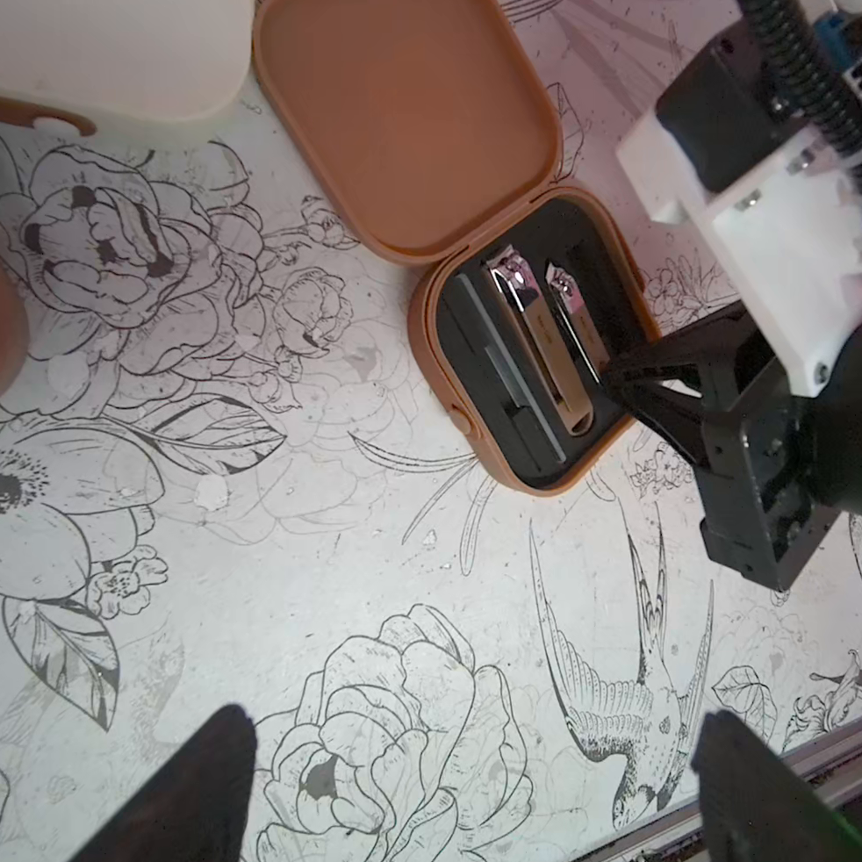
Please estimate how far the brown case at pixel x=400, y=80 lies ahead of the gripper tips along its pointing axis. Give it in cm.
Answer: Roughly 20.9 centimeters.
The brown case at pixel x=400, y=80, relative to the gripper: left side or right side?
Answer: Left.
How big a vertical shift, in the gripper's frame, aims the gripper at the brown case at pixel x=400, y=80, in cm?
Answer: 9.2 centimeters up.
